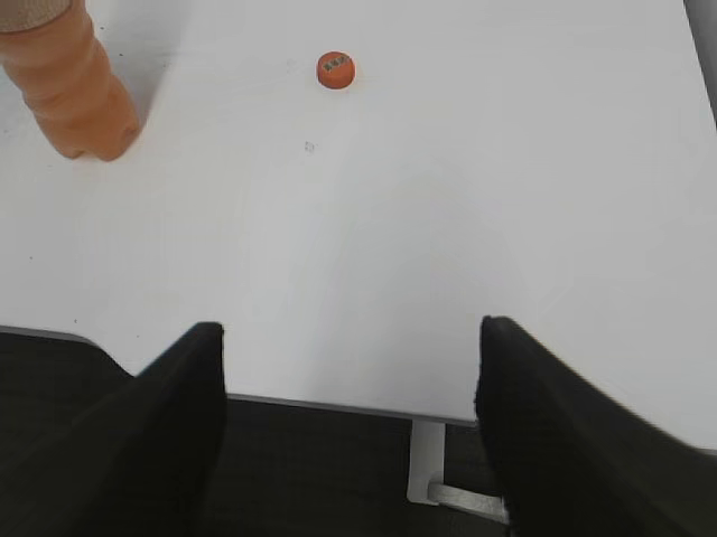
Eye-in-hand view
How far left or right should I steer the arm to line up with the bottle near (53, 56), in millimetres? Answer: Laterally, the bottle near (53, 56) lies away from the gripper tips by 166 mm to the left.
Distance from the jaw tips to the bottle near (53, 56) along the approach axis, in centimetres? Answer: The axial distance from the jaws to the bottle near (53, 56) is 23.5 cm.
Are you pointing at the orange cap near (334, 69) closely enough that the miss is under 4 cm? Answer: Yes
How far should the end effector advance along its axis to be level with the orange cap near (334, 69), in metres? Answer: The approach-axis offset between the TCP and the orange cap near (334, 69) is 0.356 m.
